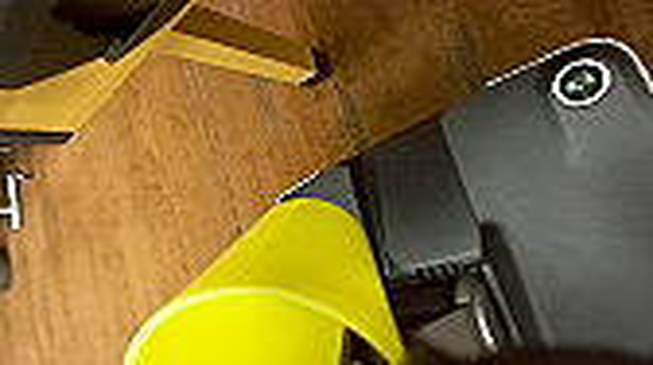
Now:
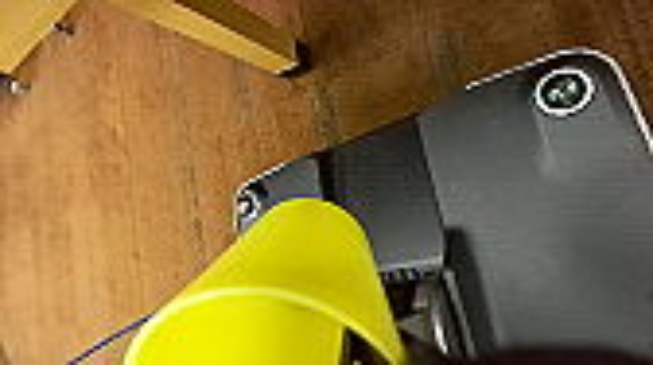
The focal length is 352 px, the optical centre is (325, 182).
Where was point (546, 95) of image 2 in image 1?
[564, 87]
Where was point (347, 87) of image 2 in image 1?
[367, 89]
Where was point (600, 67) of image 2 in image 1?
[615, 56]
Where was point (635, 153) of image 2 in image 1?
out of view
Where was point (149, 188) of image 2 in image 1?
[189, 203]
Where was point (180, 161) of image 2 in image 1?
[215, 175]
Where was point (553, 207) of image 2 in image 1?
[584, 195]
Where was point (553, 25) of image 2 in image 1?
[569, 4]
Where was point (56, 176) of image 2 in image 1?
[102, 200]
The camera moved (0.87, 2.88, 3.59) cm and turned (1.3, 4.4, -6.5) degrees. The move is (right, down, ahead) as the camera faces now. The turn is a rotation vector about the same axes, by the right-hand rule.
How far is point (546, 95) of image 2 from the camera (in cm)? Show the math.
In image 1: (564, 87)
Lens distortion: small
With the camera's turn undone = (564, 87) rotated by (-1.3, -4.4, 6.5) degrees = (534, 124)
Parallax in y = 124 - 95 = 29 px
Pixels from centre = 124 - 182 = -58 px
Depth = (focal length * move down - pixels from centre * move ahead) / parallax = (352 * 2.88 - (-58) * 3.59) / 29 = (1013.76 - (-208.22)) / 29 = 1221.98 / 29 = 42.1 cm
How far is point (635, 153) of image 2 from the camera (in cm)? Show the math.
In image 1: out of view, so can't triangulate
Depth by eye ≈ 36.9 cm
